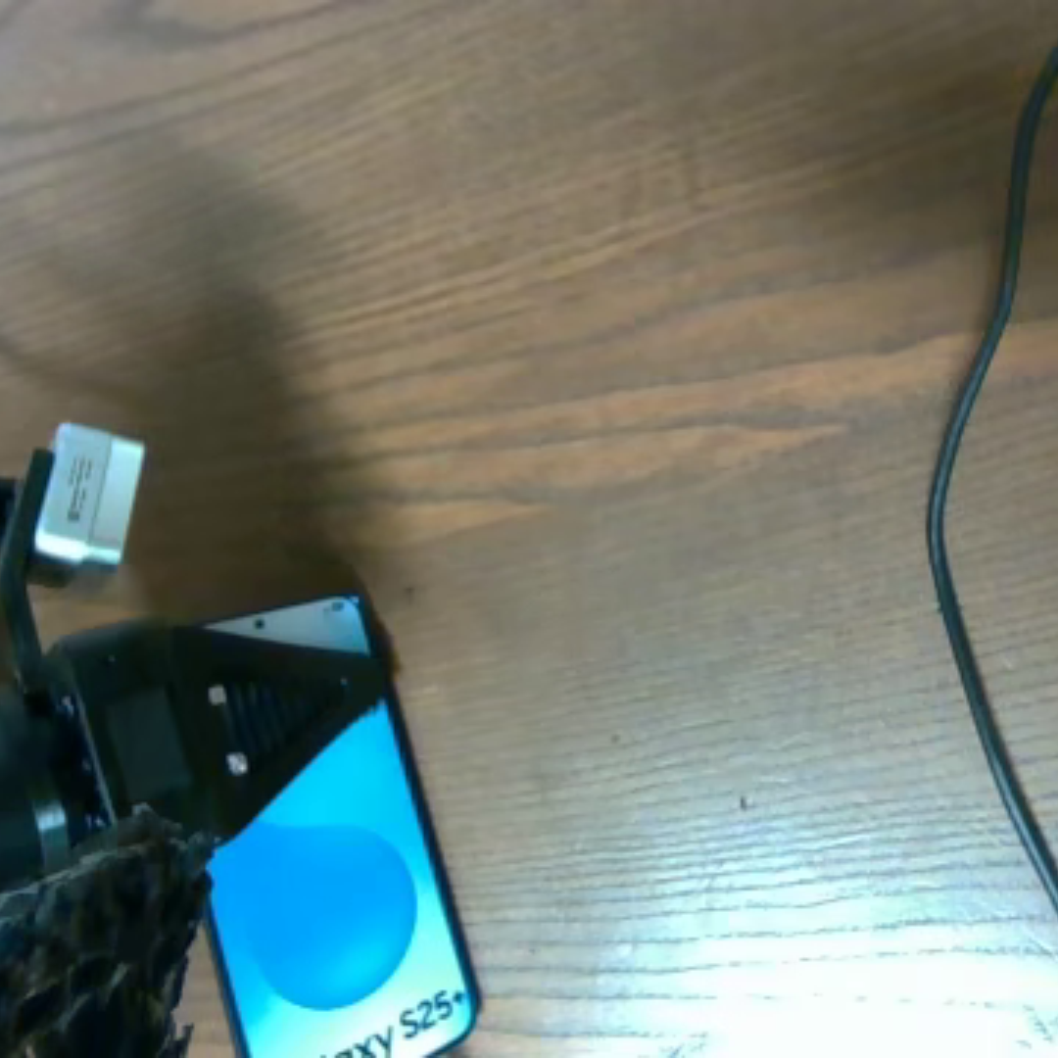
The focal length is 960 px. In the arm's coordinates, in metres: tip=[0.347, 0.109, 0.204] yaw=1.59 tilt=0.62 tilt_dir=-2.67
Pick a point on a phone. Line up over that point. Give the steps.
Phone: at (336, 941)
Spot straight below the gripper: (833, 714)
Gap right in the image ≈ -0.157 m
Gap up in the image ≈ -0.076 m
Image right, in the arm's axes = (cos(yaw), sin(yaw)) = (cos(1.59), sin(1.59)) = (-0.019, 1.000)
Image up, in the arm's axes = (-sin(yaw), cos(yaw)) = (-1.000, -0.019)
Move = gap right × image right + gap up × image up = -0.157 × (-0.019, 1.000) + (-0.076) × (-1.000, -0.019) = (0.079, -0.156) m
Goal = tip + move = (0.347, 0.109) + (0.079, -0.156) = (0.426, -0.047) m
Length of the move = √(0.079² + (-0.156)²) = 0.175 m
Already lined up (within 0.02 m)? 0.175 ≥ 0.02, so no
